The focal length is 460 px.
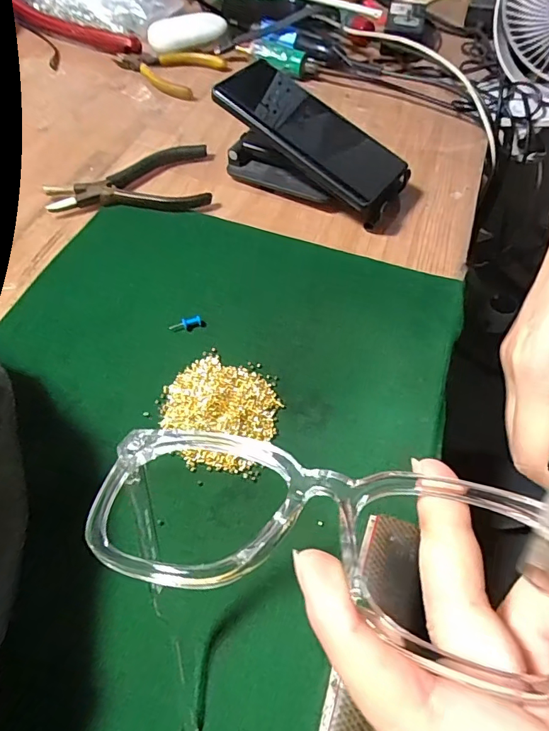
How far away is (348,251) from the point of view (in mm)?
379

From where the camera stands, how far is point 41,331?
0.330m

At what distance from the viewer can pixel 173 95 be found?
1.643 ft

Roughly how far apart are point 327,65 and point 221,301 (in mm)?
344

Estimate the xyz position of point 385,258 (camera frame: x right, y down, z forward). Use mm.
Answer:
(91, -87, 376)

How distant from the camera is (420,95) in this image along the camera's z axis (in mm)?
493

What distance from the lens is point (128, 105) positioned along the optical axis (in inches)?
19.16

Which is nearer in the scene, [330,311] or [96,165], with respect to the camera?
[330,311]

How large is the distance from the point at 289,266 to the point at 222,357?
0.102 meters

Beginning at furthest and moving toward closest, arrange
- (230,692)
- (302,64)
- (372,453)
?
(302,64), (372,453), (230,692)

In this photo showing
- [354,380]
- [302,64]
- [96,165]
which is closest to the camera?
[354,380]

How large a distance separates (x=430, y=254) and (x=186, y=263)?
19.8 cm

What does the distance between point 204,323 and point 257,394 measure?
2.85 inches

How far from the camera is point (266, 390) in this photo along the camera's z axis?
30.4 centimetres

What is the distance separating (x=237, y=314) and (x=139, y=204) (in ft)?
0.478

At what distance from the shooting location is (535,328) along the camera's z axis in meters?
0.156

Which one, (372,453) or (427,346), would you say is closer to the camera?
(372,453)

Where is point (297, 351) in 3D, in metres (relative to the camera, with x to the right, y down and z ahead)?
(0.016, -0.010, 0.322)

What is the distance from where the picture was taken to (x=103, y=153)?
1.451 feet

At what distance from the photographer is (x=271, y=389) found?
305 millimetres

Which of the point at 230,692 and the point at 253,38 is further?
the point at 253,38

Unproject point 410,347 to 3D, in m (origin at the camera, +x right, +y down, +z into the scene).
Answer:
(0.096, -0.013, 0.324)

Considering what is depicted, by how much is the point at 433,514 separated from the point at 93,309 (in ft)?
0.960
